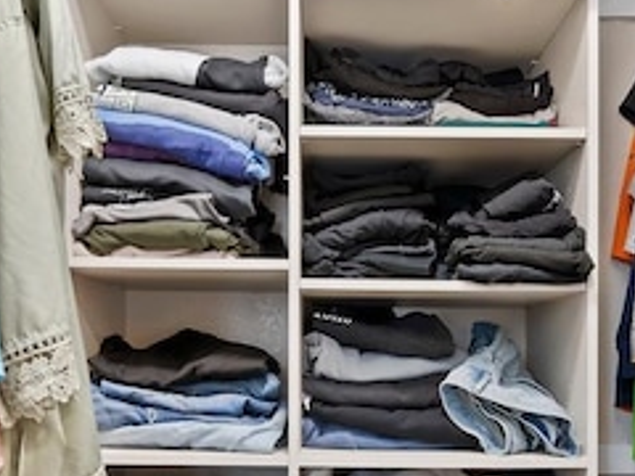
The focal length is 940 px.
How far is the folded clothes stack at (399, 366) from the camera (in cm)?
160.3
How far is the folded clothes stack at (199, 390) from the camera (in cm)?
158.0
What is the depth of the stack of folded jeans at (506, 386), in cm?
156.0
